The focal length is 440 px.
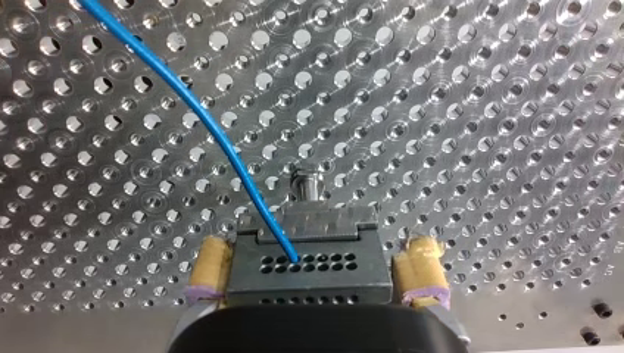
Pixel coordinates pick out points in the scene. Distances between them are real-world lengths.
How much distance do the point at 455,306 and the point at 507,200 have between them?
90 mm

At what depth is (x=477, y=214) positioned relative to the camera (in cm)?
27.1

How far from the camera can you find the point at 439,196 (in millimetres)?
263

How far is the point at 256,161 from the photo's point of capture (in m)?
0.246

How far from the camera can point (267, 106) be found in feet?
0.757

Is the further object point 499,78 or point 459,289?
point 459,289

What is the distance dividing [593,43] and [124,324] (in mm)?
328

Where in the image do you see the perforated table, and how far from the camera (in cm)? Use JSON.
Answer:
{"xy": [477, 111], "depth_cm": 23.6}

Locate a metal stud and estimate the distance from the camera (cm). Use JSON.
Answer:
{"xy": [308, 183], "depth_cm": 24.7}

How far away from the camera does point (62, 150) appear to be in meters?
0.239

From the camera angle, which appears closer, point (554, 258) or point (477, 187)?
point (477, 187)

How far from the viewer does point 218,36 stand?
0.693ft

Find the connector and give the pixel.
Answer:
(305, 274)

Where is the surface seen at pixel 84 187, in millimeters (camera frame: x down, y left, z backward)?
(-1, 130, -252)

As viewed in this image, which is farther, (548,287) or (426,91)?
(548,287)

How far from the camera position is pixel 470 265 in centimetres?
29.2

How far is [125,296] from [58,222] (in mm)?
66

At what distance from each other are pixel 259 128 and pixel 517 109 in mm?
137

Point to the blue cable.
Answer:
[206,121]

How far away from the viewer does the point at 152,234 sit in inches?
10.63

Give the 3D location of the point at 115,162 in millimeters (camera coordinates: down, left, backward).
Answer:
(-14, 109, -244)
